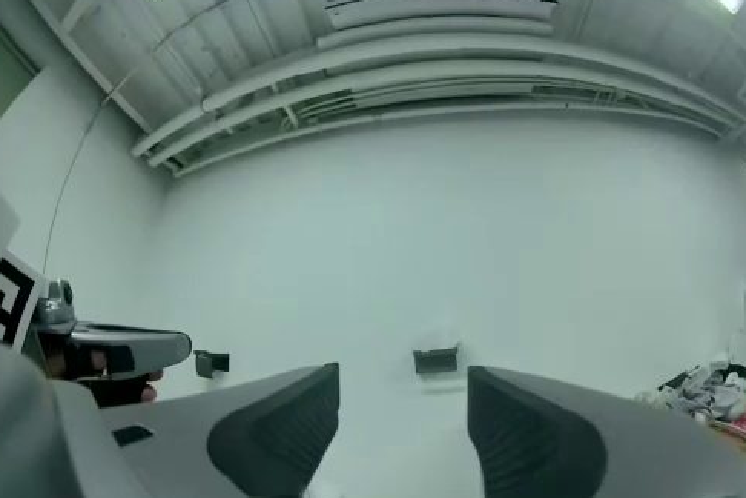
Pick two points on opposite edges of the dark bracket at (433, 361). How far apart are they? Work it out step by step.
Actual span ≈ 18.4 cm
Edge pixels: (415, 363), (457, 359)
Apparent span = √((457 - 415)² + (363 - 359)²) = 42 px
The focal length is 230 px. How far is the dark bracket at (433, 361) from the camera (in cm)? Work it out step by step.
Depth = focal length · actual span / apparent span = 230 · 18.4 / 42 = 100.8 cm
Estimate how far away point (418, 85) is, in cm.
142.7
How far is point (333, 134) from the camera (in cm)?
162.7
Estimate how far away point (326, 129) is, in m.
1.658
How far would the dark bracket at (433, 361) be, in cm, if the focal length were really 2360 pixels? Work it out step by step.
Depth = focal length · actual span / apparent span = 2360 · 18.4 / 42 = 1033.9 cm
